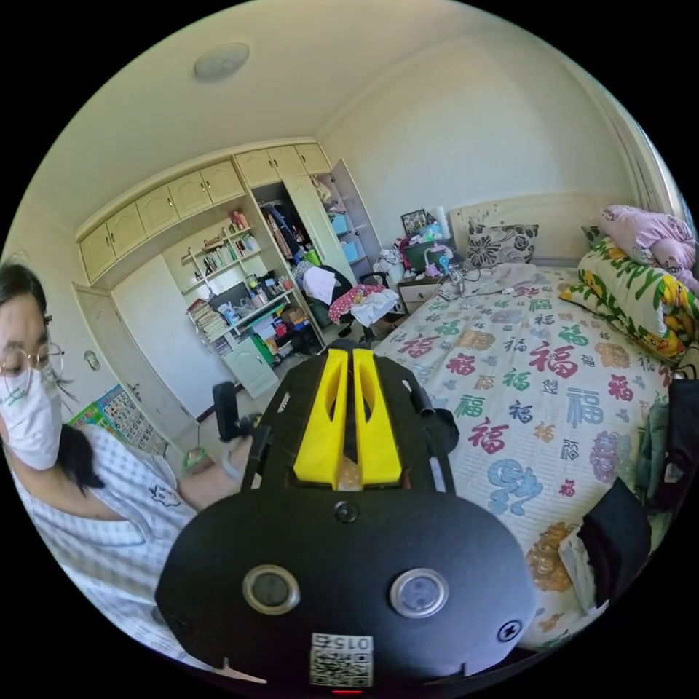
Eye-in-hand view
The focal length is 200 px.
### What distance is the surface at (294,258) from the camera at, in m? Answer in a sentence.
Measured from the camera, the surface at (294,258) is 2.693 m away.

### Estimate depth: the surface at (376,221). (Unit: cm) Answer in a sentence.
The surface at (376,221) is at a depth of 274.4 cm.

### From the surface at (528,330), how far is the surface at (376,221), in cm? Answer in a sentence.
The distance from the surface at (528,330) to the surface at (376,221) is 278.2 cm.

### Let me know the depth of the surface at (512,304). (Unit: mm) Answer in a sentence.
The range from the camera to the surface at (512,304) is 1051 mm.

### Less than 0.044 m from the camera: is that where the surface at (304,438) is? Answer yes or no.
no

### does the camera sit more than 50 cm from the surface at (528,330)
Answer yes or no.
yes

